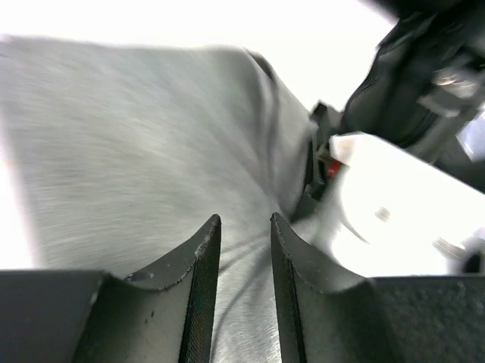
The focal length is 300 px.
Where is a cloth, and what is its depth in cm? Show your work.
Location: (135, 143)
Opposite edges: (24, 195), (292, 208)
Span in pixels = √((292 - 24)² + (208 - 195)²) = 268 px
Real span ≈ 20.0 cm
Distance = focal length × real span / span in pixels = 300 × 20.0 / 268 = 22.4 cm
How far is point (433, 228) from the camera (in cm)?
9.6
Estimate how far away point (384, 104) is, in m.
0.156
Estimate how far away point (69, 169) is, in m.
0.186
